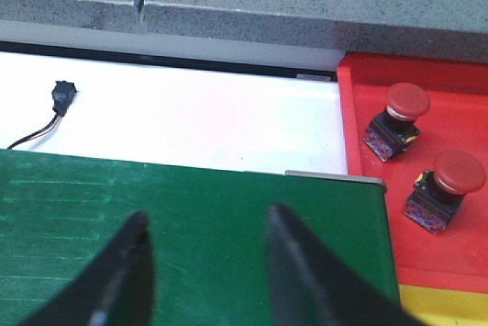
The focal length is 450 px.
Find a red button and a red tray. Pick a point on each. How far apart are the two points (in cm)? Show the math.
Red button: at (460, 173), depth ≈ 35.1 cm
Red tray: at (458, 260), depth ≈ 38.6 cm
Difference in the image plane ≈ 8.0 cm
Depth difference = 38.6 - 35.1 = 3.5 cm
Distance = √(difference in the image plane² + depth difference²) = √(8.0² + 3.5²) = 8.7 cm
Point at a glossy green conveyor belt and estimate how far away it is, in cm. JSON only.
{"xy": [9, 223], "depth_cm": 33.1}
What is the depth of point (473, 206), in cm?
41.6
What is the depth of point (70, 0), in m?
0.456
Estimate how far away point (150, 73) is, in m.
0.522
